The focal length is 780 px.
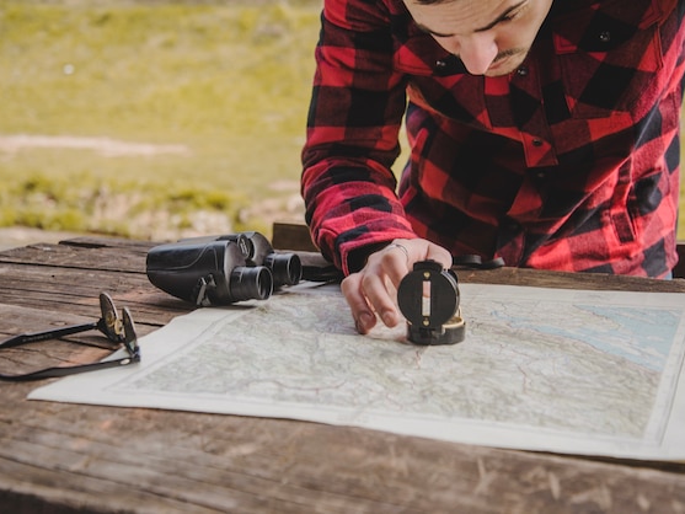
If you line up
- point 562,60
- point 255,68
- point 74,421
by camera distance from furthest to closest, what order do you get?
point 255,68 > point 562,60 > point 74,421

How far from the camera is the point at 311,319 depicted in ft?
2.78

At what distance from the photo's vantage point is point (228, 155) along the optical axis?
5214 mm

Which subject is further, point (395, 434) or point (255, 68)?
point (255, 68)

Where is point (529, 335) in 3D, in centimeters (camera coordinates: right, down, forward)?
(19, 8, 77)

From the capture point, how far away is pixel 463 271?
1.10 meters

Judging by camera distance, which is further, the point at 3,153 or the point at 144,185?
the point at 3,153

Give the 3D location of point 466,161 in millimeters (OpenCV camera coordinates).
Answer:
(198, -152, 1245)

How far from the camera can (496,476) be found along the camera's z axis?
1.59 feet

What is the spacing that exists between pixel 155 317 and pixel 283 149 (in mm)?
4430

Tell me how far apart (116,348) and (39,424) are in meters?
0.18

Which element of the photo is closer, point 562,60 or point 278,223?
point 562,60

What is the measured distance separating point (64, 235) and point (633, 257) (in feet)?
10.2

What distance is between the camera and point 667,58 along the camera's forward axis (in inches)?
41.1

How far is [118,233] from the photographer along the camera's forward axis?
374cm

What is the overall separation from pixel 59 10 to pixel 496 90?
6.13m

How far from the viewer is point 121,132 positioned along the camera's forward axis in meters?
5.85

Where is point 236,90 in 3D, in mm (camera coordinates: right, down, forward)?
(-795, -1252, 5866)

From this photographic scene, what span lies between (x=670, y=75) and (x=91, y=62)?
5744 millimetres

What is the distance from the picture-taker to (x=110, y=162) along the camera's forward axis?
17.1ft

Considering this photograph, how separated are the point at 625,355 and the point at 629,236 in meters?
0.61

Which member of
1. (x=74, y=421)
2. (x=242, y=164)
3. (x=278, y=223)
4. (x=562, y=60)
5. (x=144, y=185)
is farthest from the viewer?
(x=242, y=164)

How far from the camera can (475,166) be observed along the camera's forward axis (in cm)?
124
